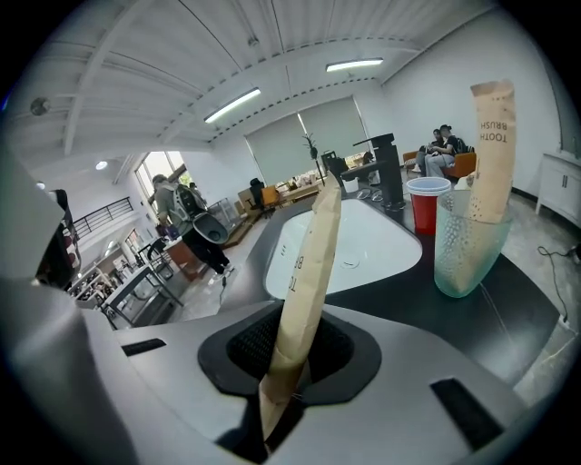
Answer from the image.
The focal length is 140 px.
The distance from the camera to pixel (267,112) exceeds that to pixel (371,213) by 2.8 metres.
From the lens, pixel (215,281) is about 1.9 metres away.
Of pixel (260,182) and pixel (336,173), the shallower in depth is pixel (336,173).
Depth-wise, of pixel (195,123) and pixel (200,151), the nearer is pixel (195,123).
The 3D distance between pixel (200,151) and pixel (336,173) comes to 4.0 metres.
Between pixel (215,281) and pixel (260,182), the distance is 3.1 metres.
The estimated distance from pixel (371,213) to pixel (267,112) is 4.5 metres.
